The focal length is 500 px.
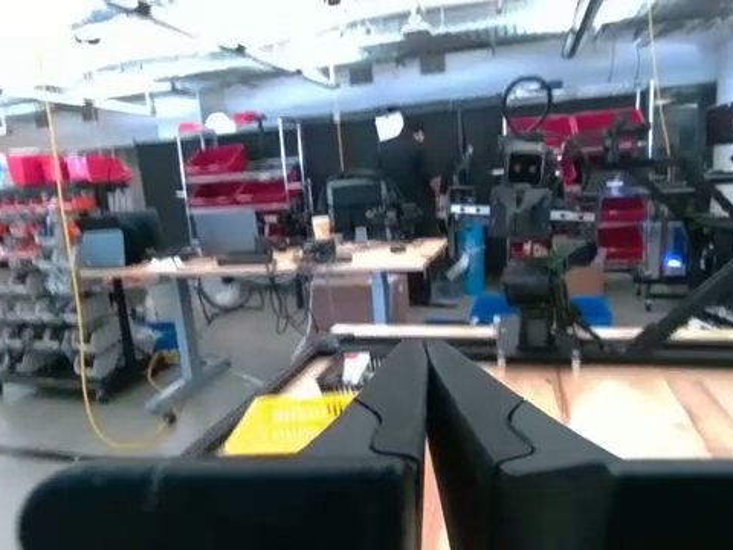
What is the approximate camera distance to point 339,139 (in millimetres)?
4377

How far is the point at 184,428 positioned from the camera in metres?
2.48

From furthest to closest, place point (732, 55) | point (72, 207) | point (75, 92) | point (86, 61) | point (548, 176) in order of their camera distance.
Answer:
1. point (75, 92)
2. point (86, 61)
3. point (732, 55)
4. point (72, 207)
5. point (548, 176)

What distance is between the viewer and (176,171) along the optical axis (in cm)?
480.5

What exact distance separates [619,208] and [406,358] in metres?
3.92

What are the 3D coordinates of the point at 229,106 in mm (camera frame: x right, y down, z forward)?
(-1368, -1693, 5005)

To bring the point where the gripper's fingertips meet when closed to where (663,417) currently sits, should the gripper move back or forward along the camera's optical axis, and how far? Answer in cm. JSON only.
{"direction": "forward", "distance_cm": 44.6}

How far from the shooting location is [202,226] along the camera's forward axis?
2.69 meters

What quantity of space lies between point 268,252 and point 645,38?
389.4 cm

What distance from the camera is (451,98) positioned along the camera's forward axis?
15.117 feet

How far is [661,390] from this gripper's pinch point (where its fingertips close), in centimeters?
64.5

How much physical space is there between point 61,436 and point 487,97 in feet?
13.60

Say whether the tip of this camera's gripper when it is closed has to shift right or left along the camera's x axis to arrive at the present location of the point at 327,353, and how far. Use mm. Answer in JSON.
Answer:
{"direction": "left", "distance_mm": 79}

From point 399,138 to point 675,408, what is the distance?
343.3 centimetres

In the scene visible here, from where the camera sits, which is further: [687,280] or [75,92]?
[75,92]

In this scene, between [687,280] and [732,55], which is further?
[732,55]

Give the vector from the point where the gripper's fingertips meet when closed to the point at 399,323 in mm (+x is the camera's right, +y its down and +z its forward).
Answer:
(176, 255, 2718)

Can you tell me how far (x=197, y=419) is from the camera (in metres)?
2.56

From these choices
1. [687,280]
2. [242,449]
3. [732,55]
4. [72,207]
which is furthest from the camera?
[732,55]

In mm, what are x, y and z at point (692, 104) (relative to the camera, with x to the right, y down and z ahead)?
(2689, -1405, 3983)

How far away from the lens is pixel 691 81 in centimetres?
400.8

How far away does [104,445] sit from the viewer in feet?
7.81

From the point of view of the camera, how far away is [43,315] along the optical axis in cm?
288.2

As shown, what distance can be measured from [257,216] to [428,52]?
2883 millimetres

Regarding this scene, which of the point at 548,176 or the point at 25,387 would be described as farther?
the point at 25,387

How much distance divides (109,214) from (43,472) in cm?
122.2

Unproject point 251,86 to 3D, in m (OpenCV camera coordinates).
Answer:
(-1.144, -1.876, 4.957)
